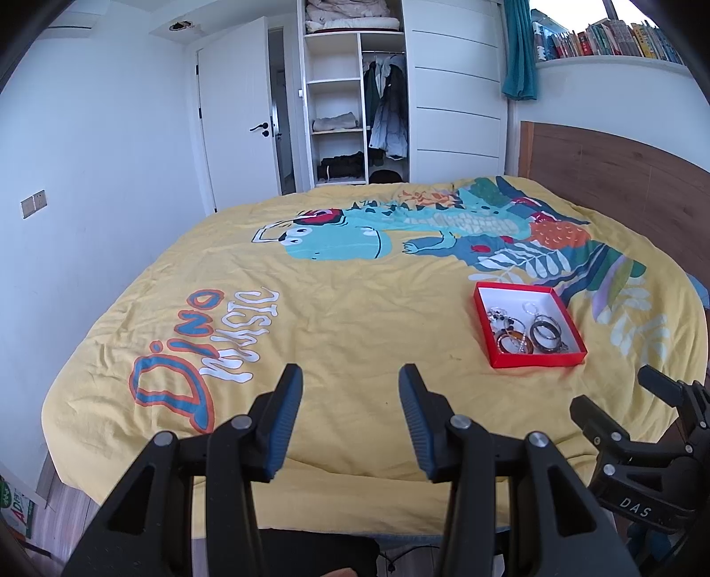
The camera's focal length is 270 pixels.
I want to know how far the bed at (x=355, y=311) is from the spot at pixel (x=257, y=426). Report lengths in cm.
~47 centimetres
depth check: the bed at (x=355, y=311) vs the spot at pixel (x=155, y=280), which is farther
the spot at pixel (x=155, y=280)
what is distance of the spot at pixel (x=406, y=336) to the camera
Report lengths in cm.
~47 centimetres
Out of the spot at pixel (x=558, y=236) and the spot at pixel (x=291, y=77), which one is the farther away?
the spot at pixel (x=291, y=77)
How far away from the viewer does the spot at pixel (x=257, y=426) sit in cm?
~8 centimetres
